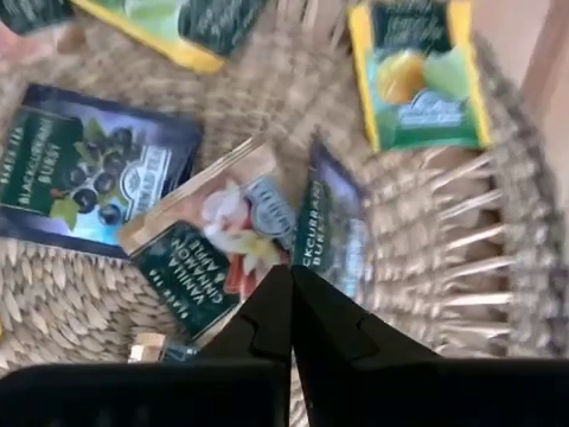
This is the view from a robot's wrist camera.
> Am I right that the spot at pixel (516, 225) is closer to the camera than the spot at pixel (91, 349), or not?
No
> Along the viewing direction, how far away is the spot at pixel (468, 310)? Spell it out.
Eighteen centimetres
> Is the separation between the spot at pixel (167, 89) and the camera under 10 centimetres?
No
> Depth reading at the spot at pixel (544, 26)? Spell it out.
Twenty-two centimetres
> What's the range from the camera to the spot at pixel (223, 184)? Spell it out.
Sixteen centimetres
> Depth to the spot at pixel (168, 142), please. Spell it out.
Sixteen centimetres
> How far are the spot at pixel (168, 142) and the spot at pixel (516, 225) from each other? Spell it out.
Seventeen centimetres
